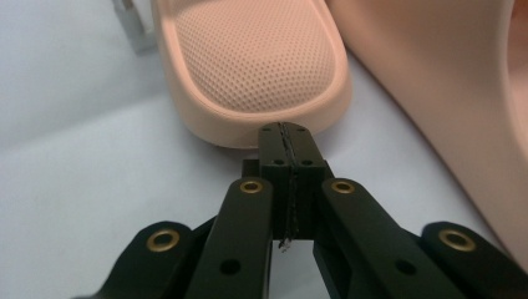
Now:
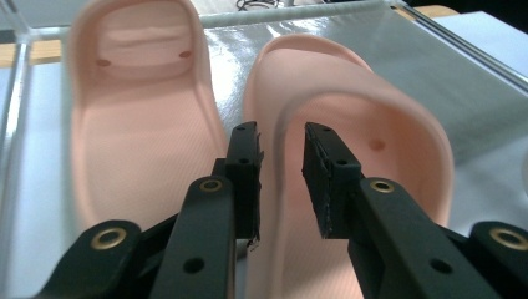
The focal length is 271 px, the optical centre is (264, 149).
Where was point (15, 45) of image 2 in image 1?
out of view
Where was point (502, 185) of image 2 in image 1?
out of view
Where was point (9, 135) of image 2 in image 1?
out of view
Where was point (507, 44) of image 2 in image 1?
out of view
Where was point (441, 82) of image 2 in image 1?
out of view
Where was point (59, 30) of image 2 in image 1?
out of view
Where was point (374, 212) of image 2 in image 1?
on the gripper
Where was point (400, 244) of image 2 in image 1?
on the gripper
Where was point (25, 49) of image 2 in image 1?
out of view
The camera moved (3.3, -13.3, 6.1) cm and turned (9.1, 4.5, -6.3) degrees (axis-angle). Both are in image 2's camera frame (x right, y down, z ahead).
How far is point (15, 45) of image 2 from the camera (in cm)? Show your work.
In image 1: out of view, so can't triangulate
Depth by eye ~ 24.5 cm
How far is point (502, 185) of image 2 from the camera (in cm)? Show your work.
In image 1: out of view, so can't triangulate
Depth by eye ~ 20.8 cm
